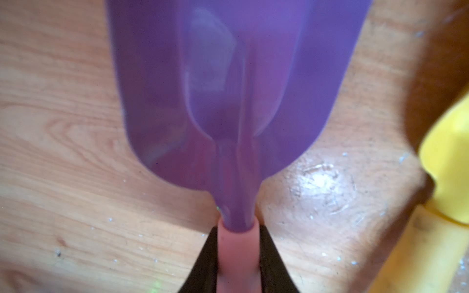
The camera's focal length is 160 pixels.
After a horizontal flip of the picture, which one should I tell a viewer is the leftmost, the pink handle or the yellow shovel?
the yellow shovel
If I tell you to grab whichever is farther left in the image, which do you take, the pink handle or the yellow shovel?
the pink handle
